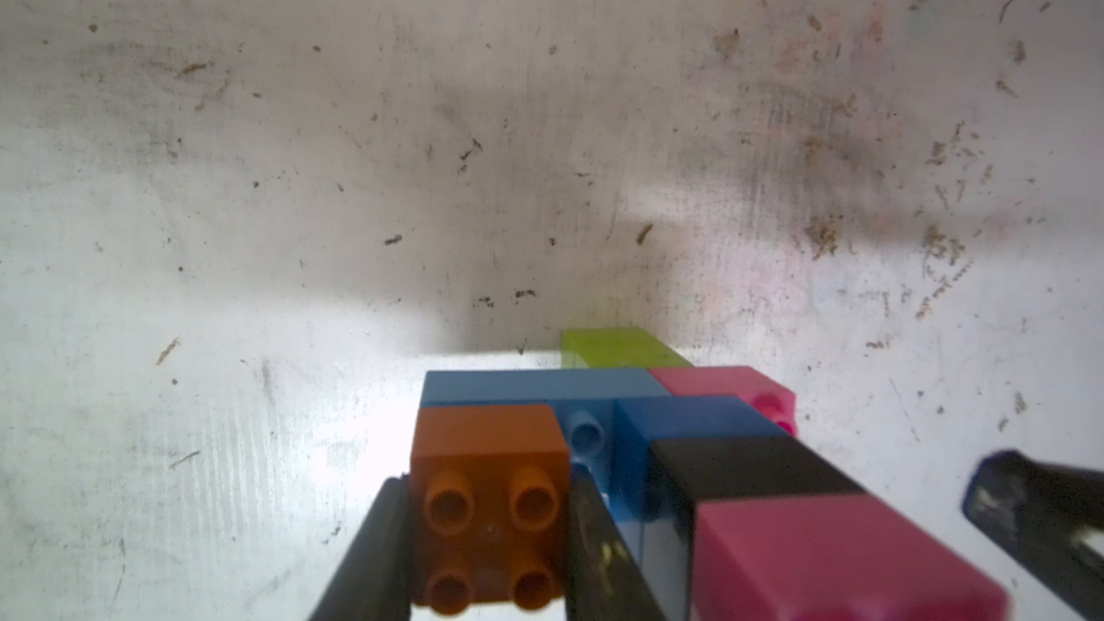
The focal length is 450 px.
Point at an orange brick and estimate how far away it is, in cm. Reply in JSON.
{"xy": [489, 515], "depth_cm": 8.6}
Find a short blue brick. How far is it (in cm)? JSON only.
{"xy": [683, 418], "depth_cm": 11.1}
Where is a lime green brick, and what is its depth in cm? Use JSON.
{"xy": [613, 346], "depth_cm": 15.7}
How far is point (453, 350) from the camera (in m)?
0.164
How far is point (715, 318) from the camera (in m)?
0.172
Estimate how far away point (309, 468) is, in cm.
16.4
